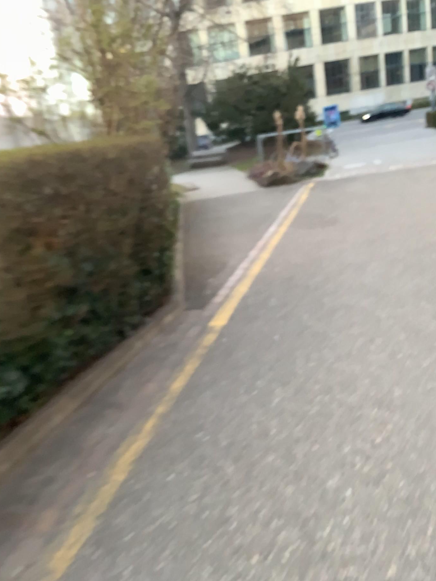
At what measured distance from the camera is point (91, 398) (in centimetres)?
318

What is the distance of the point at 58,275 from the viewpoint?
10.1ft

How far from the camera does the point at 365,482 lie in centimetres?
206

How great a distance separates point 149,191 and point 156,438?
2.16 m

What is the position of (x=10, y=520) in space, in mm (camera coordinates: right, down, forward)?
(-880, 973, 2200)

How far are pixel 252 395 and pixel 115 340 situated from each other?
4.24ft

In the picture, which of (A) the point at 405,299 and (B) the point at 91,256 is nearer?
(B) the point at 91,256

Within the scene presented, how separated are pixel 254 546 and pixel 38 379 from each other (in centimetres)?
161

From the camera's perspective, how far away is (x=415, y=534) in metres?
1.78

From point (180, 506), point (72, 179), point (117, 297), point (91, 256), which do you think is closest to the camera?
point (180, 506)

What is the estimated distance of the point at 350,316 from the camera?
3.81 metres

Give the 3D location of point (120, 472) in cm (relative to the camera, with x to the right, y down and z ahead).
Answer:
(-45, 84, 240)

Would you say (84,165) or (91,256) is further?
(91,256)

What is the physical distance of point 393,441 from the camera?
89.9 inches

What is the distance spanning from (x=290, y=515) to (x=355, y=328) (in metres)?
1.86

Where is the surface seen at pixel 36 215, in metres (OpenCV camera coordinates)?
(-0.96, -0.40, 2.74)

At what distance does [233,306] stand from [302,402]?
1.80 m

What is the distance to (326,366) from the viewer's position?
3.11 m

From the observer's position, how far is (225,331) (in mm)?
3956

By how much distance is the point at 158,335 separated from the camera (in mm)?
4085

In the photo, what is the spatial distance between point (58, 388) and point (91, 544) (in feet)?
4.30

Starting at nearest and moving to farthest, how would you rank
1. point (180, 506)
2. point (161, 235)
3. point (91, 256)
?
point (180, 506), point (91, 256), point (161, 235)

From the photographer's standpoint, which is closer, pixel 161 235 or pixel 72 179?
pixel 72 179
